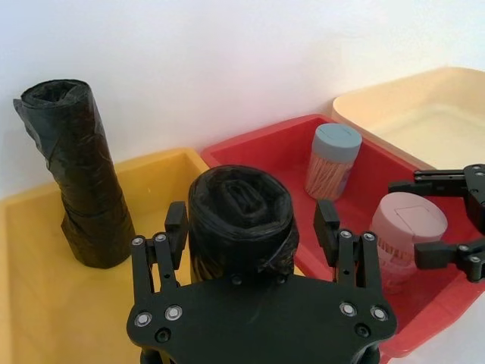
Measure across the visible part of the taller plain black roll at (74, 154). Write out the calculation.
Real size ≈ 16.7 cm
Opposite edges: (46, 82), (117, 263)
Size in pixels = √((117 − 46)² + (263 − 82)²) = 194 px
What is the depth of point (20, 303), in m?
0.206
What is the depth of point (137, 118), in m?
0.280
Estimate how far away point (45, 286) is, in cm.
26.4
